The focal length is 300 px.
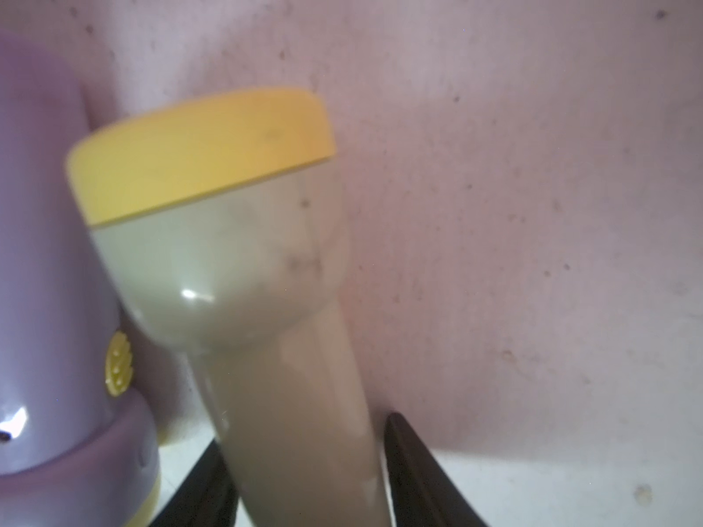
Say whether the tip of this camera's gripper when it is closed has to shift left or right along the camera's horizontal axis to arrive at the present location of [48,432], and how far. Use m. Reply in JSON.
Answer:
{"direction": "left", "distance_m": 0.057}

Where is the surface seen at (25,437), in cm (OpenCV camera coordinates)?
(-7.1, 3.6, 5.6)

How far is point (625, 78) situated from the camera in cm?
7.2

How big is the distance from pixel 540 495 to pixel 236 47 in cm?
15.2

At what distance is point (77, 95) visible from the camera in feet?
0.201

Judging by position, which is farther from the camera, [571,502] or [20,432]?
[571,502]

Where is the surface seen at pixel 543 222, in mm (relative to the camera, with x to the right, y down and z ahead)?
(47, -10, 80)

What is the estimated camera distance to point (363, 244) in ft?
0.266

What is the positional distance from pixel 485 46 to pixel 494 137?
0.018m

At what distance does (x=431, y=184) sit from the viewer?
7.7 centimetres

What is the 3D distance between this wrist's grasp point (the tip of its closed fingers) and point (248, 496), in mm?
29

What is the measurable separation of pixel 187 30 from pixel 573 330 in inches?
4.81

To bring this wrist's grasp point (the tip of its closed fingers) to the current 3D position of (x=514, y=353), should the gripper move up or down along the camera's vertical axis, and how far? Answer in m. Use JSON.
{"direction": "up", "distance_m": 0.027}

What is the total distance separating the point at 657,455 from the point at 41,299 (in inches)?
6.57

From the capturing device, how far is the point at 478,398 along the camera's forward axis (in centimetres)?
9.4

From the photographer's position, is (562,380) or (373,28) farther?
(562,380)

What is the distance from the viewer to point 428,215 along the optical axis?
0.079 metres

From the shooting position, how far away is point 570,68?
0.235ft

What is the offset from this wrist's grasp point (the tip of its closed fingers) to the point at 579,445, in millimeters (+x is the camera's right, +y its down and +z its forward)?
(79, 1, 4)

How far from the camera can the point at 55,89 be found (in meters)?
0.055

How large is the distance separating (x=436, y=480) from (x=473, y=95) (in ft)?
0.279

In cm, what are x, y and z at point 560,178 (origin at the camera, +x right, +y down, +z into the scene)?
(4.9, -1.9, 7.8)

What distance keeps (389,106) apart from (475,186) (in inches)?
1.11

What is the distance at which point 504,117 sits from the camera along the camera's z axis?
7.4 cm

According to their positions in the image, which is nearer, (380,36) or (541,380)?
(380,36)
